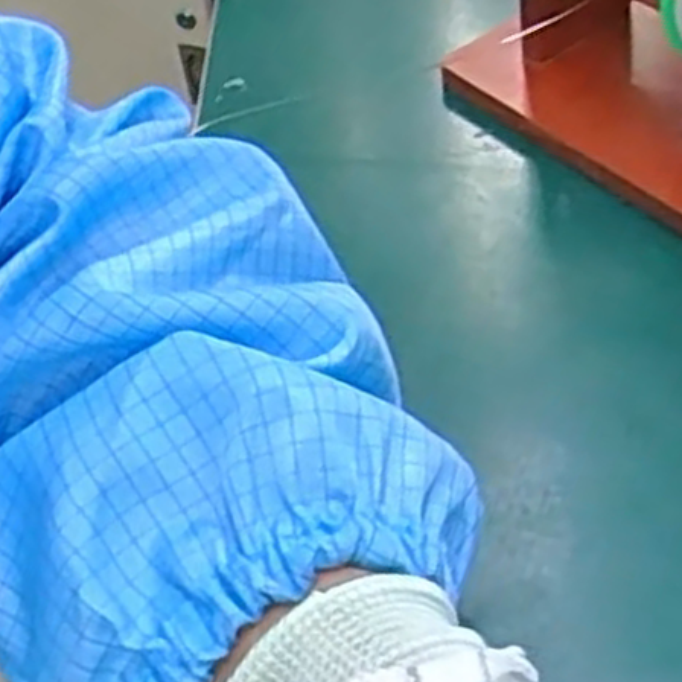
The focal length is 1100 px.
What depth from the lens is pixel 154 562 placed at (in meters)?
0.209

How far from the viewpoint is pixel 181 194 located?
0.283m

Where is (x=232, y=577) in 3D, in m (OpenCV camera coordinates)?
(-0.019, 0.042, 0.198)

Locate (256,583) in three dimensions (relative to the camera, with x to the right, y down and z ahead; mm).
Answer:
(-15, 42, 196)

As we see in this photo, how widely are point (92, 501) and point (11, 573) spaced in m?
0.032

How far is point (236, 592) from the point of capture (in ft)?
0.644

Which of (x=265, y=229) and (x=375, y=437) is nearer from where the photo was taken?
(x=375, y=437)

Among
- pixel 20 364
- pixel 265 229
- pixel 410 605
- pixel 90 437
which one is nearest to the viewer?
pixel 410 605

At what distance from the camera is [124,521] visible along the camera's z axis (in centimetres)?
21.1

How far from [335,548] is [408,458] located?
3.1cm

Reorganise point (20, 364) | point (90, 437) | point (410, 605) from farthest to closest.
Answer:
point (20, 364) > point (90, 437) > point (410, 605)

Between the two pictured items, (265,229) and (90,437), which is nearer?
(90,437)

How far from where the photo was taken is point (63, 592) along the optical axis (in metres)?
0.203

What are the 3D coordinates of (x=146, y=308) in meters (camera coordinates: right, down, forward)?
(-0.041, -0.007, 0.236)

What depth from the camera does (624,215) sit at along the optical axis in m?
0.366

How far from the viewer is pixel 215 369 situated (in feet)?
0.698

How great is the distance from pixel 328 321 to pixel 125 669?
79 millimetres

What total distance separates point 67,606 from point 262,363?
2.19 inches

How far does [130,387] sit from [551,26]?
0.257 metres

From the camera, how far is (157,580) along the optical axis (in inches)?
8.16

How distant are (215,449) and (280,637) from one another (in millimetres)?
40

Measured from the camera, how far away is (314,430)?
0.208 m

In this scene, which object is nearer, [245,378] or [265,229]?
[245,378]
